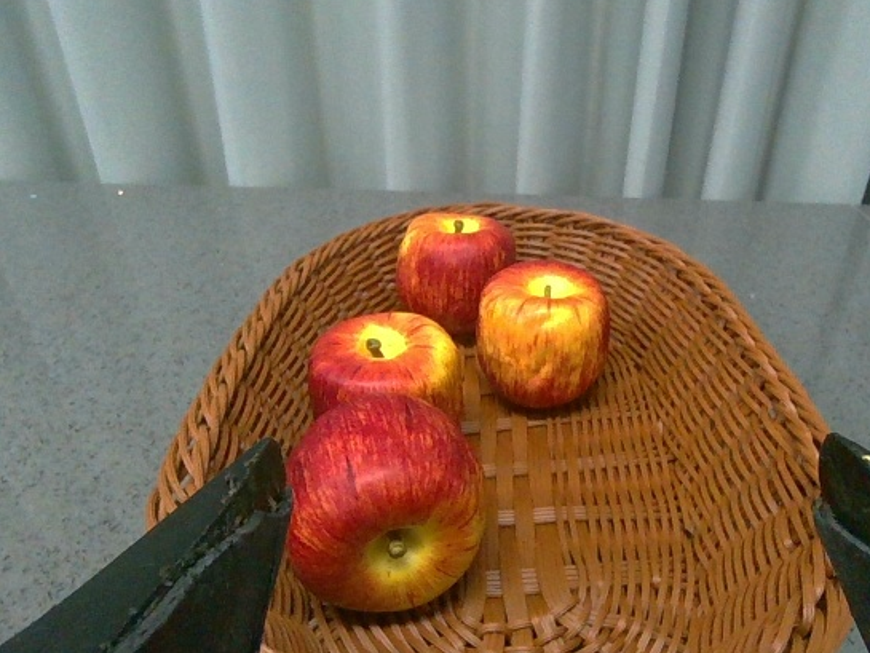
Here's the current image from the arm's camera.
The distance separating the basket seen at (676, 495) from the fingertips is 200 mm.
